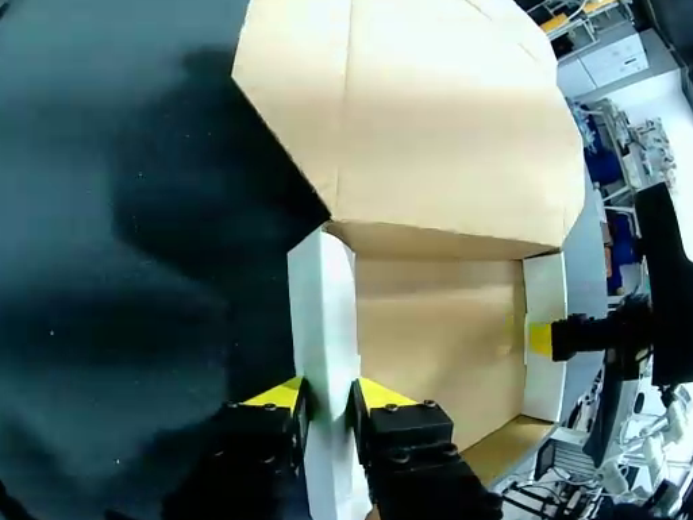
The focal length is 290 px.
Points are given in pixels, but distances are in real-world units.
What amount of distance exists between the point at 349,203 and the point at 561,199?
16.7cm

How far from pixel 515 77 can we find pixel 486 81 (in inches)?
1.54

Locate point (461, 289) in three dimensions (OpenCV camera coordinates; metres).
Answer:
(0.069, 0.017, 0.161)

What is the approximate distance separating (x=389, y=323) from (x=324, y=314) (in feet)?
0.165

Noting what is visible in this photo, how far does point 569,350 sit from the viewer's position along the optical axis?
0.463 feet

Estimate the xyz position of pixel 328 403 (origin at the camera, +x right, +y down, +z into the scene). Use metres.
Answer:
(-0.006, 0.051, 0.093)

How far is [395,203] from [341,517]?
0.429 feet

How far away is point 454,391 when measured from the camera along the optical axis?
5.95 inches

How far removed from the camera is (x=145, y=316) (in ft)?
0.295

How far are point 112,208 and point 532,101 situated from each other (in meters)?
0.232

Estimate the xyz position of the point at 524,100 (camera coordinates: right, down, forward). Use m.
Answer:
(0.107, -0.096, 0.126)

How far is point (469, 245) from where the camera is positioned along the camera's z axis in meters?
0.131

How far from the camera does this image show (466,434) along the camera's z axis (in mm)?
154

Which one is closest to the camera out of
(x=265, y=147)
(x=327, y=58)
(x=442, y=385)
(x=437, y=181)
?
(x=327, y=58)

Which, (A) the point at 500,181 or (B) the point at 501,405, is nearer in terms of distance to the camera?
(A) the point at 500,181

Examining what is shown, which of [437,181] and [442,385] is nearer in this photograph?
[437,181]

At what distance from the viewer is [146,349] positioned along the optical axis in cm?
8.8

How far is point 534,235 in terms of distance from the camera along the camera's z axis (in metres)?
0.142

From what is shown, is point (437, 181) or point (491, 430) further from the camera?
point (491, 430)

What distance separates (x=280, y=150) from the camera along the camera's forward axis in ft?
0.410

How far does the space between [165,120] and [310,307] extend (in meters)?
0.108

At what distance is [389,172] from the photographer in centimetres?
9.1

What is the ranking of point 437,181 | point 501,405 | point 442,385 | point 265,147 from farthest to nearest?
point 501,405 > point 442,385 > point 265,147 > point 437,181
